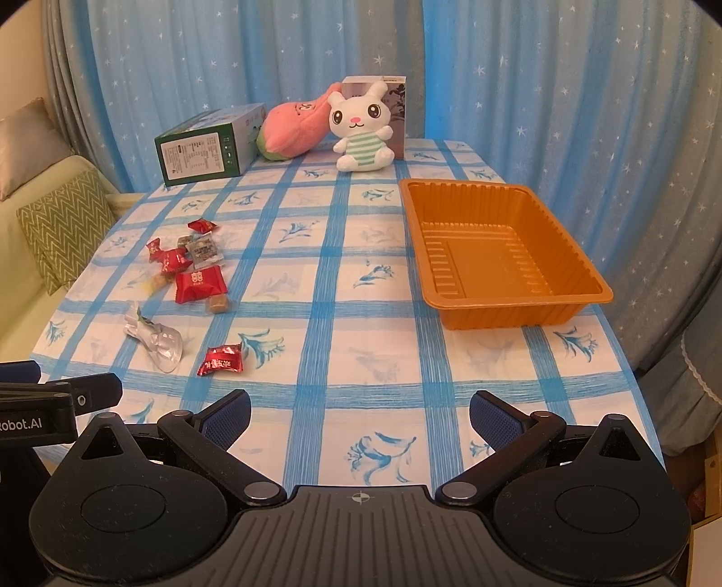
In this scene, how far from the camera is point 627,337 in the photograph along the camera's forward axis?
3.464ft

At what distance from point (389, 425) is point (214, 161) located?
655 millimetres

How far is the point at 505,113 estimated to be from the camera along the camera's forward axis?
721mm

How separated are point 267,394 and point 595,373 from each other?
0.341 metres

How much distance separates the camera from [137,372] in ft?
1.041

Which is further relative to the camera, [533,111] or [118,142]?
[118,142]

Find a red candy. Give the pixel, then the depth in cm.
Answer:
[221,360], 31.6 cm

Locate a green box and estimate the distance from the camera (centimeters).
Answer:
[208,147], 61.5 centimeters

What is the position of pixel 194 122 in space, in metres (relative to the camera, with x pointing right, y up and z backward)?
(-0.402, 0.461, -0.655)

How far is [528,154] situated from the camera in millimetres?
779

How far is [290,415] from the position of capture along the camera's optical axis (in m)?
0.289

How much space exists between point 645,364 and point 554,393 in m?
1.306

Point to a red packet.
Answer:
[201,283]

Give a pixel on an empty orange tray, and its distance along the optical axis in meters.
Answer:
[497,258], 0.442 meters

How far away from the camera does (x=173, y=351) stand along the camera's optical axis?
332 millimetres

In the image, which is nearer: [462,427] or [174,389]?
[462,427]

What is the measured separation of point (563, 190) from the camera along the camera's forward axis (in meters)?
0.812

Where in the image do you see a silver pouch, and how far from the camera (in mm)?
[156,339], 329 mm

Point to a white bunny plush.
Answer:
(363, 129)

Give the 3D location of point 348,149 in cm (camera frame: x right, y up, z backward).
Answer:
(-2.3, 32.2, -61.5)

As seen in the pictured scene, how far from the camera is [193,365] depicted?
0.327 meters

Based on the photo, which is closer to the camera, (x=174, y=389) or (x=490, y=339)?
(x=174, y=389)

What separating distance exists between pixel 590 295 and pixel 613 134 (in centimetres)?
77.5
